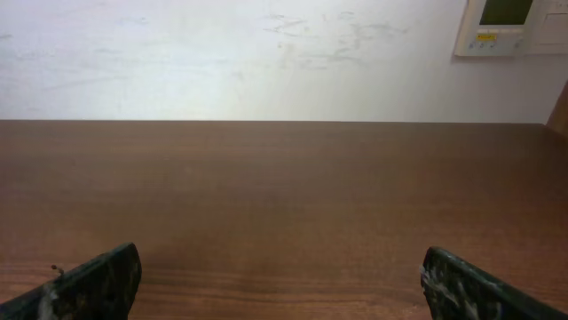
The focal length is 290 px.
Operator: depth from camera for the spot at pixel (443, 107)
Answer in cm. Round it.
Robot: 61 cm
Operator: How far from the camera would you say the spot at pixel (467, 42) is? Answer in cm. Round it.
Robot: 53 cm
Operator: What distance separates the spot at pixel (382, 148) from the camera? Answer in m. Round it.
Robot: 0.52 m
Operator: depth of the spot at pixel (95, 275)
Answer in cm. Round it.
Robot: 7 cm
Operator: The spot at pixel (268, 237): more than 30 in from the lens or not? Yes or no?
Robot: No
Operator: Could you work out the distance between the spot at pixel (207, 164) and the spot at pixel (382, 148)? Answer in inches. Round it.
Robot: 12 in
